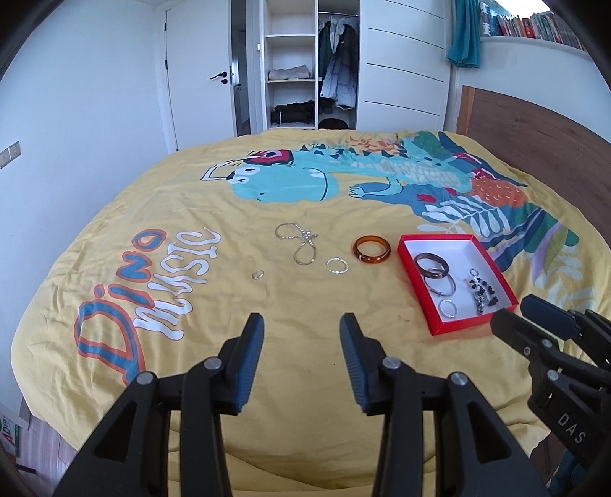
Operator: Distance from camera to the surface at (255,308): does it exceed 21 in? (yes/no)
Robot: No.
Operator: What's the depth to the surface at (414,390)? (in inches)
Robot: 2.4
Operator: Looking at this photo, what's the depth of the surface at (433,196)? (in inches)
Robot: 24.8
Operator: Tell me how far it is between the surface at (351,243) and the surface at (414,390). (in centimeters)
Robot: 42.5
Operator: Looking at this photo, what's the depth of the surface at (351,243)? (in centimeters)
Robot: 47.5
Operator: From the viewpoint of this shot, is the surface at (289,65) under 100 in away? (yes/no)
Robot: Yes.
